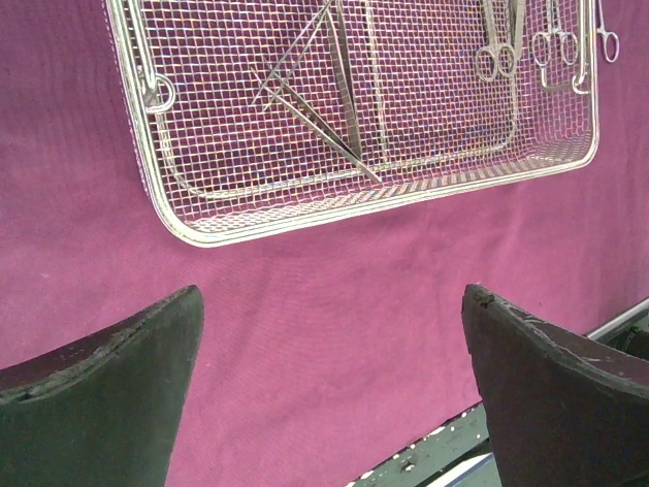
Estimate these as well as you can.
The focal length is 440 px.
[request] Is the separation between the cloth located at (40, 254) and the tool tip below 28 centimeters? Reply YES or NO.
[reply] YES
